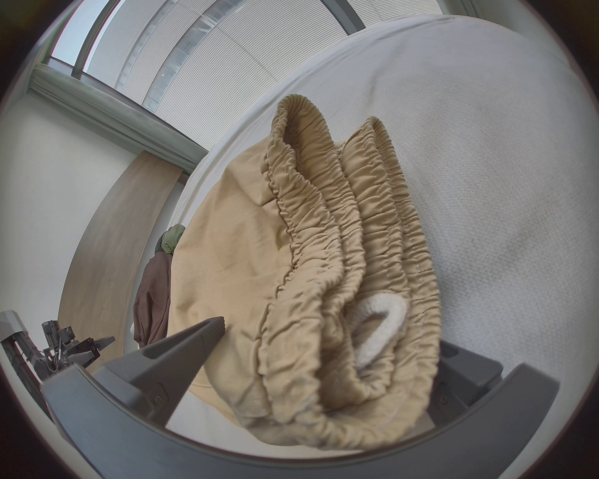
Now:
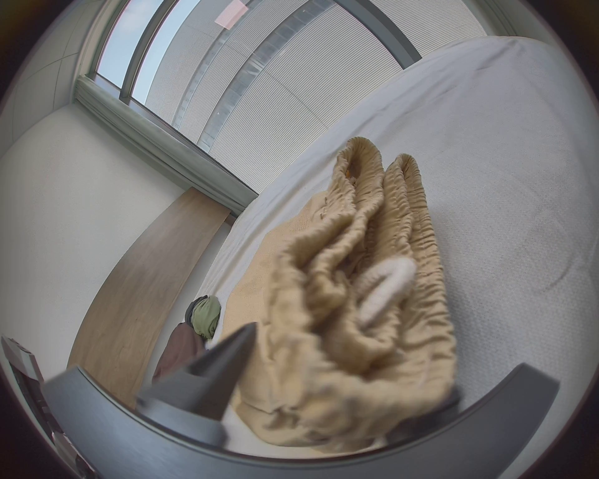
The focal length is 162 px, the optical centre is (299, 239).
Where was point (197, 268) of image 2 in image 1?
[158, 225]
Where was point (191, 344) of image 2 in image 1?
[164, 259]
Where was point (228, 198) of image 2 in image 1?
[179, 157]
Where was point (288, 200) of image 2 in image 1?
[232, 141]
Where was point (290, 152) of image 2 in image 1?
[237, 108]
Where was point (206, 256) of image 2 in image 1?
[165, 213]
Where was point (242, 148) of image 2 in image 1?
[191, 107]
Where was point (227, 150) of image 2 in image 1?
[177, 110]
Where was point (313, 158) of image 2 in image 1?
[254, 110]
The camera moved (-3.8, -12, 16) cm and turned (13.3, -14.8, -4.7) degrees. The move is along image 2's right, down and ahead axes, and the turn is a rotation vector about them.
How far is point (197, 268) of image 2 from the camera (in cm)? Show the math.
Same point in image 1: (158, 225)
Lens distortion: too large to triangulate
Depth by eye: about 92.2 cm
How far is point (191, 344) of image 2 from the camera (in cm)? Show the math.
Same point in image 1: (164, 259)
Lens distortion: too large to triangulate
Depth by eye: about 29.8 cm
